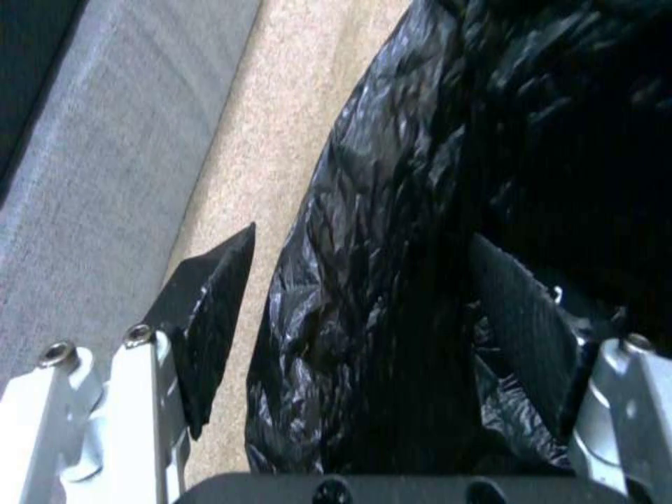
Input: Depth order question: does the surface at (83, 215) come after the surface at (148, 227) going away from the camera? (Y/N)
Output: N
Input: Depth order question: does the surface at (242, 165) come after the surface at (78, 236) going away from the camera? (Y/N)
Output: Y
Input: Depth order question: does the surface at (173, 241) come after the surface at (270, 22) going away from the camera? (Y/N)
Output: N
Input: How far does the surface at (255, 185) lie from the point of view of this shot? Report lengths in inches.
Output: It's 17.8 inches away.
